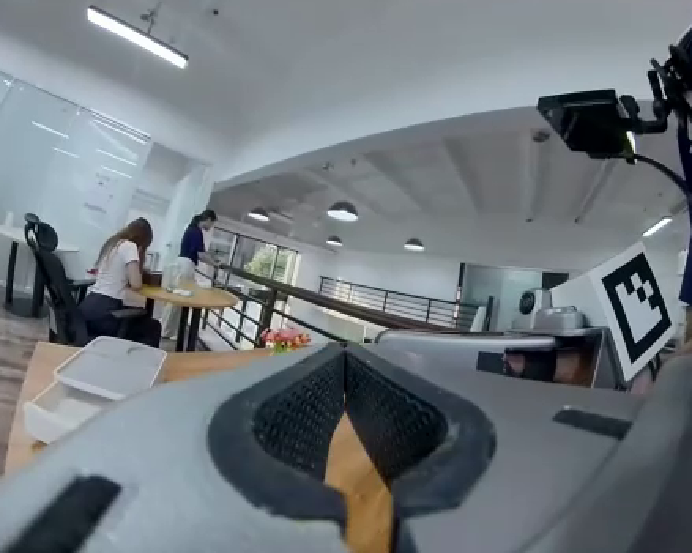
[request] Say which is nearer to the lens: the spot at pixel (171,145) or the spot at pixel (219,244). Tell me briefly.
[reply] Looks like the spot at pixel (171,145).
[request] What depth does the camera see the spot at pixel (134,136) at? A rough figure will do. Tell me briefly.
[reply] 2.1 m from the camera.
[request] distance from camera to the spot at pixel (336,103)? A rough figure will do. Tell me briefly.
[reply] 1.8 m from the camera.
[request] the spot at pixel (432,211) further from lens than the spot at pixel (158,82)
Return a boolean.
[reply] true
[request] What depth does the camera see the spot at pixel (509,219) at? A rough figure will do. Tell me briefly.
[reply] The spot at pixel (509,219) sits about 5.2 m away.
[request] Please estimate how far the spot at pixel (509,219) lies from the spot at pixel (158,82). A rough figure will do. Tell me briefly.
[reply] The distance is about 7.6 m.
